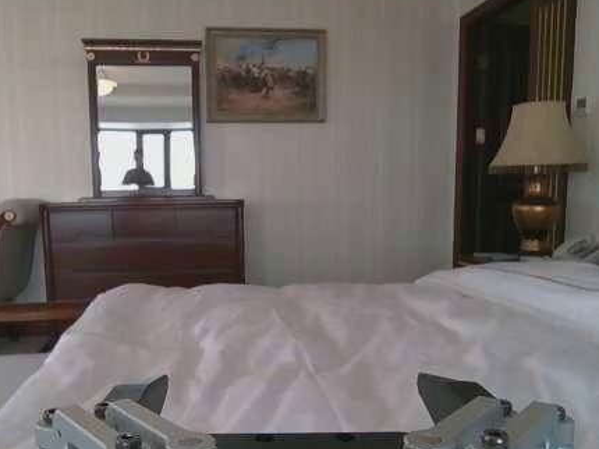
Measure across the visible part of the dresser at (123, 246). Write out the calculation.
Real span: about 114.6 cm
Endpoints: (45, 252), (243, 238)
Apparent span = sqrt((243 - 45)^2 + (252 - 238)^2) = 198 px
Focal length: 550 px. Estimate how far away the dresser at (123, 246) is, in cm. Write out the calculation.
Depth = focal length * real span / apparent span = 550 * 114.6 / 198 = 318.3 cm
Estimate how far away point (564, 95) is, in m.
2.750
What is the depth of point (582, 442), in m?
0.676
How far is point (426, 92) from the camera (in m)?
3.852
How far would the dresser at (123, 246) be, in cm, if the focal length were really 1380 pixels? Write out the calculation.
Depth = focal length * real span / apparent span = 1380 * 114.6 / 198 = 798.7 cm
